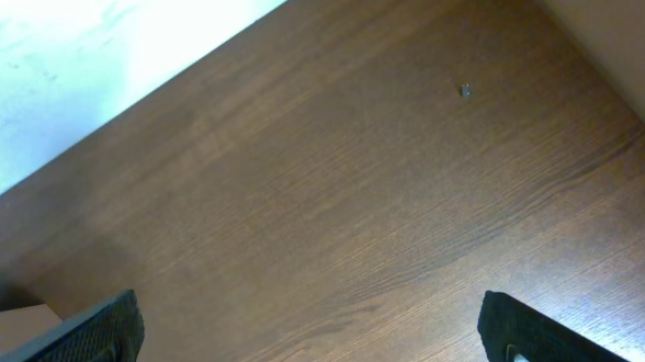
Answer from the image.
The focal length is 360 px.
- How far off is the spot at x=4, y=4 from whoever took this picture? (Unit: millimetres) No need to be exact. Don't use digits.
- three hundred eighteen millimetres
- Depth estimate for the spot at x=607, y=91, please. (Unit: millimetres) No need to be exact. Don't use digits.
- four hundred twenty-two millimetres
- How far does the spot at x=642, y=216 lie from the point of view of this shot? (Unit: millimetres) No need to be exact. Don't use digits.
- three hundred ninety-seven millimetres
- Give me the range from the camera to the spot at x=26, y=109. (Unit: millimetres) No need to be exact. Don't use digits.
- four hundred thirty millimetres
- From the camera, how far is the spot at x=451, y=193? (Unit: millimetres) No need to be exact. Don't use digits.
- four hundred thirty-three millimetres
